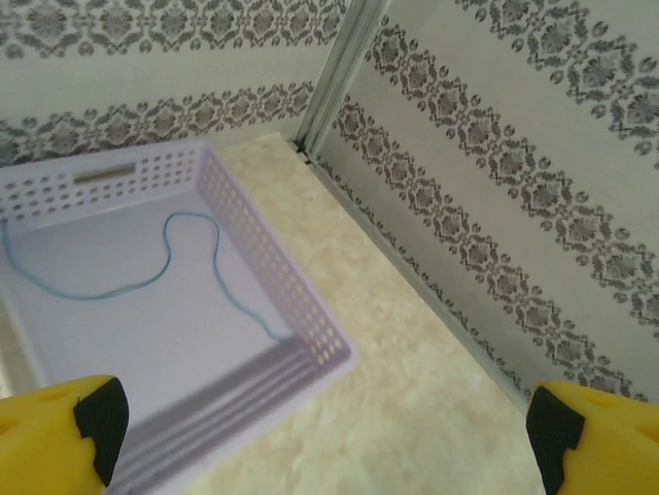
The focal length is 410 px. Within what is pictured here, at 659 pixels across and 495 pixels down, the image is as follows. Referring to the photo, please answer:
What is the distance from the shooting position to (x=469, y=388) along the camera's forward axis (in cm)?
54.6

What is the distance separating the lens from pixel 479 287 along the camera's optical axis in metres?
0.622

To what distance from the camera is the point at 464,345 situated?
60.9 centimetres

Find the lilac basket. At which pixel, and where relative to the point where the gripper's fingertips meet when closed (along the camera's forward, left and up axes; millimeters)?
(273,278), offset (390, 59, 1)

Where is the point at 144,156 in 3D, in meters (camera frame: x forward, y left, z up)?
(0.468, 0.207, 0.110)

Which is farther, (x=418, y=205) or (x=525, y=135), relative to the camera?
(x=418, y=205)

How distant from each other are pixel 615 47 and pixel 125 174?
54.6cm

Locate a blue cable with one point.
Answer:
(162, 274)

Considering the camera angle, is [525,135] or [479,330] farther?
[479,330]

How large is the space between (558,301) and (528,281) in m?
0.045

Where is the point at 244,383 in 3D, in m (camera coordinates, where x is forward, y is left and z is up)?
(0.437, 0.084, -0.142)

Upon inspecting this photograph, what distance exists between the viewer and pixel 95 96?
1.427 ft

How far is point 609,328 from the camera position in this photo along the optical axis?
0.509 meters

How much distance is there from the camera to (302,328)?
47.0cm

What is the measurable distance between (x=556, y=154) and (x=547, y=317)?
22.5 centimetres

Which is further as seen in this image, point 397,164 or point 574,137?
point 397,164

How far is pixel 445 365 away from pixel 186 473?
0.369 m

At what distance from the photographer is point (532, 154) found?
50.1 centimetres

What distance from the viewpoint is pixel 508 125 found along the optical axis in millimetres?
510
